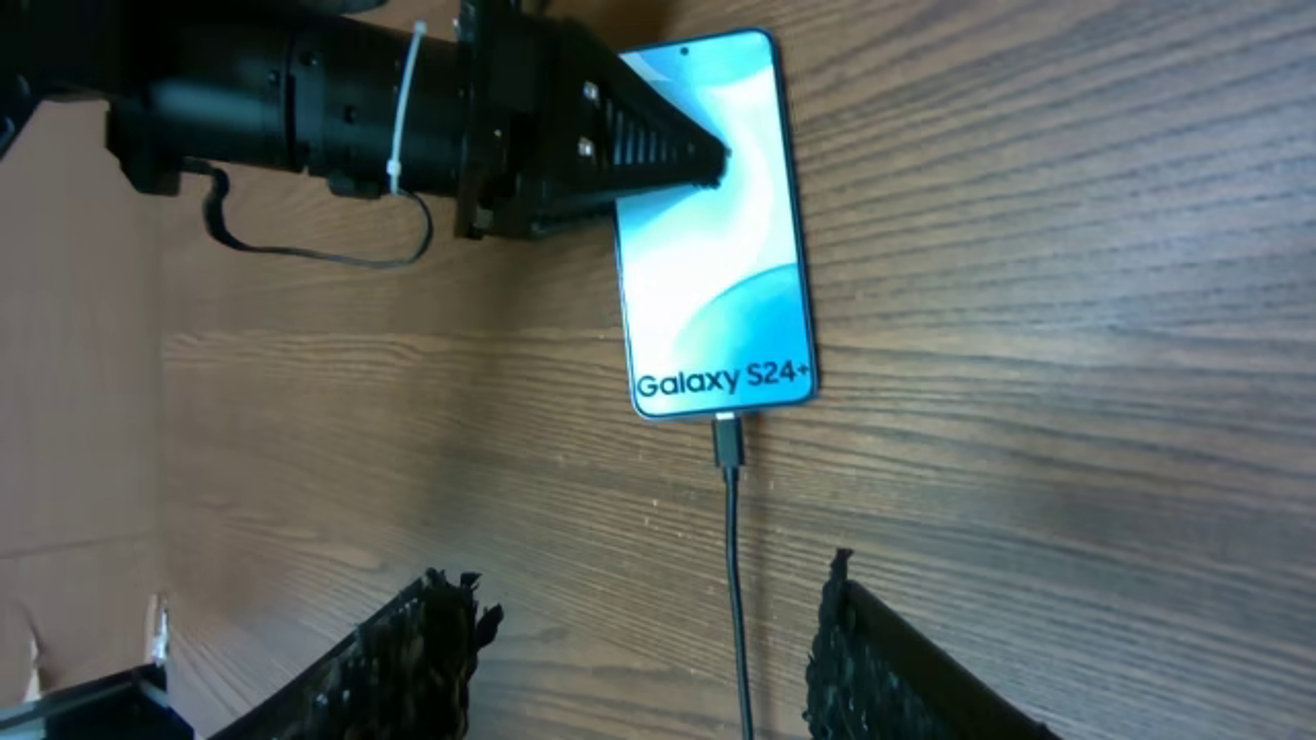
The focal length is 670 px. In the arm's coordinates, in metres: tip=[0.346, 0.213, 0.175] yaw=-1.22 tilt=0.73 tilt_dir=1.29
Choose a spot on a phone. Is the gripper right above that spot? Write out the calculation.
Phone: at (710, 239)
Spot straight below the gripper: (951, 453)
Gap right in the image ≈ -0.092 m
Gap up in the image ≈ 0.085 m
Image right, in the arm's axes = (cos(yaw), sin(yaw)) = (cos(-1.22), sin(-1.22)) = (0.344, -0.939)
Image up, in the arm's axes = (-sin(yaw), cos(yaw)) = (0.939, 0.344)
Move = gap right × image right + gap up × image up = -0.092 × (0.344, -0.939) + 0.085 × (0.939, 0.344) = (0.048, 0.116) m
New position = tip + move = (0.346, 0.213) + (0.048, 0.116) = (0.394, 0.329) m
Distance to move = √(0.048² + 0.116²) = 0.126 m
Lined up (within 0.02 m)? 0.126 ≥ 0.02, so no
